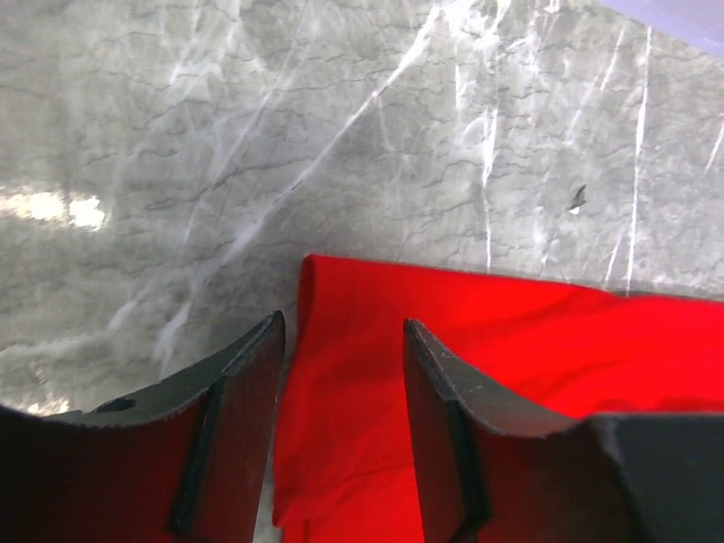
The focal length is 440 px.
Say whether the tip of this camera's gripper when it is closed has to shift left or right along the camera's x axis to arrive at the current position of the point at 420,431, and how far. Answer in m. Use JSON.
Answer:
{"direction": "right", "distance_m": 0.021}

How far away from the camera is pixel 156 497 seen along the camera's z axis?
0.062 meters

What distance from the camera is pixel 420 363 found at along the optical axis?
108 mm

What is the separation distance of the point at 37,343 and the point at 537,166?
20.3 centimetres

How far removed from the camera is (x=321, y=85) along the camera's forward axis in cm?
15.4

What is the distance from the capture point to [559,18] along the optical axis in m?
0.193

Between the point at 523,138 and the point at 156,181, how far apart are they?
0.494 feet

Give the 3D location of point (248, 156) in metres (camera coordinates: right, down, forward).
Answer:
(-0.037, -0.039, 0.147)

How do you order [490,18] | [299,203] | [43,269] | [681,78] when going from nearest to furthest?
[43,269] < [299,203] < [490,18] < [681,78]

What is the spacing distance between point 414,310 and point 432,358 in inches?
2.90

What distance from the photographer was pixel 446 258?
18.8 centimetres

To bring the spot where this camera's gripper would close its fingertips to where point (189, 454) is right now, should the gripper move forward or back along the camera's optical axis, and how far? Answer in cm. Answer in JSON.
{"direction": "back", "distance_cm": 7.9}

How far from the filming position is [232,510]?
0.305ft

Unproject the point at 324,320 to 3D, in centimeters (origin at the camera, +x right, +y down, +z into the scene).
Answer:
(-1.3, 1.7, 16.2)

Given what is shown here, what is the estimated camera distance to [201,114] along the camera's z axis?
13.9 cm

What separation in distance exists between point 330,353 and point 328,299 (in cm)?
2.1

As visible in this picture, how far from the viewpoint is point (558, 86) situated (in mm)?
199

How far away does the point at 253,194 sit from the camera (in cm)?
15.0

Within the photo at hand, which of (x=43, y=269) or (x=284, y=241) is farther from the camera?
(x=284, y=241)

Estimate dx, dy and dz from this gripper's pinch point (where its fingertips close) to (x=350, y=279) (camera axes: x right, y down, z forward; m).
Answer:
(0.002, -0.016, 0.015)

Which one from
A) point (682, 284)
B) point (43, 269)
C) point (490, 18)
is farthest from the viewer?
point (682, 284)

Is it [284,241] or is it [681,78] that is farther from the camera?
[681,78]

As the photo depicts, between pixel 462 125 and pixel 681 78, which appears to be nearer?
pixel 462 125

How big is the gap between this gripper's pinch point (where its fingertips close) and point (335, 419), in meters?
0.044

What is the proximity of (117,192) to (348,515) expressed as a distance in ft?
0.493

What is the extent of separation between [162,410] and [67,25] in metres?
0.115

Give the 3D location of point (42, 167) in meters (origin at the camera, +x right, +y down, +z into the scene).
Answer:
(-0.090, -0.030, 0.124)
